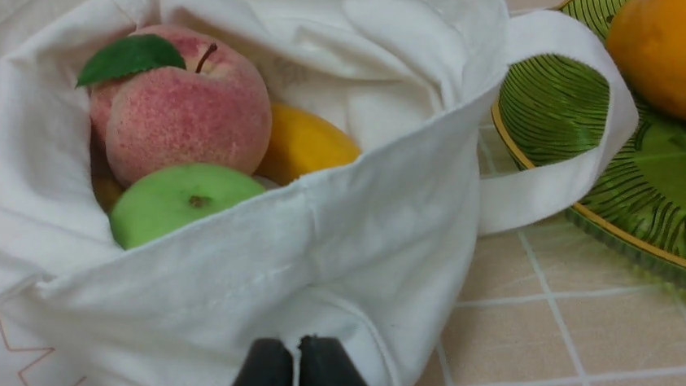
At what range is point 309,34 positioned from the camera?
313 mm

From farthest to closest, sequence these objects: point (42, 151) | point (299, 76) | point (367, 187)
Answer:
point (299, 76) → point (42, 151) → point (367, 187)

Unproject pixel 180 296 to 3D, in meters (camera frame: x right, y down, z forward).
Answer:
(-0.043, 0.027, 0.190)

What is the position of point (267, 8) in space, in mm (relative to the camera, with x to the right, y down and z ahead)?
(-32, -79, 314)

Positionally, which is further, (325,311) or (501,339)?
(501,339)

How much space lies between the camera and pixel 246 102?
28.4cm

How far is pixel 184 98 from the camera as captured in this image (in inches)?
10.65

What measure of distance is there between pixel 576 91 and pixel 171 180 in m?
0.219

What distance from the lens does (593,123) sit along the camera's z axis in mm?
364

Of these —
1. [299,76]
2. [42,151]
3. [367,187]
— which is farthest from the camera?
[299,76]

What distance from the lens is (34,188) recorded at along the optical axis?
0.226 meters

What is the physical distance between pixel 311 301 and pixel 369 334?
0.021 meters

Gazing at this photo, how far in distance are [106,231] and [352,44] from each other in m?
0.136

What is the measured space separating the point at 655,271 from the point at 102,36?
0.231 metres

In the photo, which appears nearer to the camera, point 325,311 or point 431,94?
point 325,311

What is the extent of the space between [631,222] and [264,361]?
0.824 feet

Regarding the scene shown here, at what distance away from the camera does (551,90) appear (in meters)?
0.373

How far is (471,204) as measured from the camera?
0.255 meters

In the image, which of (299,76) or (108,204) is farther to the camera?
(299,76)

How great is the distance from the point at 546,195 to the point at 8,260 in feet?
0.599

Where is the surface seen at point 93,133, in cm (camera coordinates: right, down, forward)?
(-10.0, -2.4, 28.9)

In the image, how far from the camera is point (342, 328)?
0.218m

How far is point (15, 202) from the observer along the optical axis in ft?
0.730
